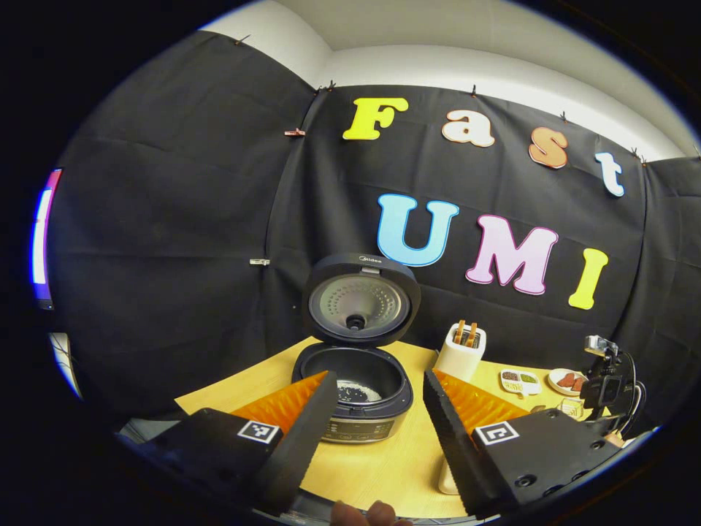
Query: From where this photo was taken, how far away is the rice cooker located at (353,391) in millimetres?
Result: 473 millimetres
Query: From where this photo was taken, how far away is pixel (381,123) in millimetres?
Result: 958 millimetres
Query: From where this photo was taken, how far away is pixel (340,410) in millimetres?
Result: 308 millimetres
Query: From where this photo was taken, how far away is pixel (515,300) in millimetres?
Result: 778 millimetres
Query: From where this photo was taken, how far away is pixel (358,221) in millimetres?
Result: 1037 millimetres
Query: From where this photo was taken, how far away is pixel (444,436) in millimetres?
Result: 74 millimetres
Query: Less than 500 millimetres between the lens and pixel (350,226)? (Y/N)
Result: N
